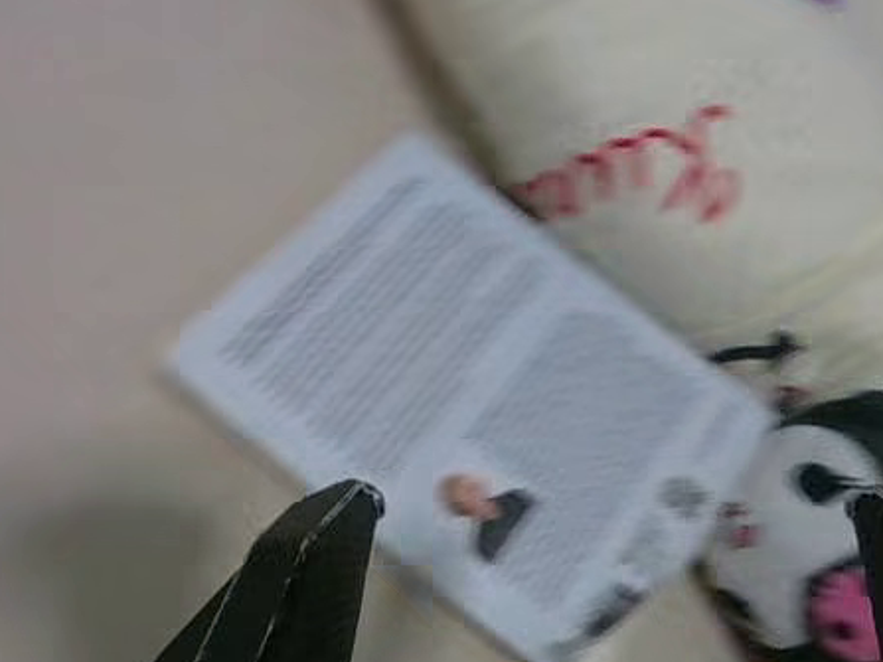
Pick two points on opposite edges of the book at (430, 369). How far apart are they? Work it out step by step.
Real span: about 19.9 cm
Opposite edges: (278, 250), (684, 567)
Span in pixels = sqrt((684 - 278)^2 + (567 - 250)^2) = 515 px
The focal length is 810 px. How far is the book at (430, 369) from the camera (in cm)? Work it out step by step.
Distance = focal length * real span / span in pixels = 810 * 19.9 / 515 = 31.3 cm
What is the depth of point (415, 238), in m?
0.328
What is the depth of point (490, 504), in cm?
30.2
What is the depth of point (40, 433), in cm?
25.7
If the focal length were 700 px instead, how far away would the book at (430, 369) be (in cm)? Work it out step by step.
Distance = focal length * real span / span in pixels = 700 * 19.9 / 515 = 27.0 cm
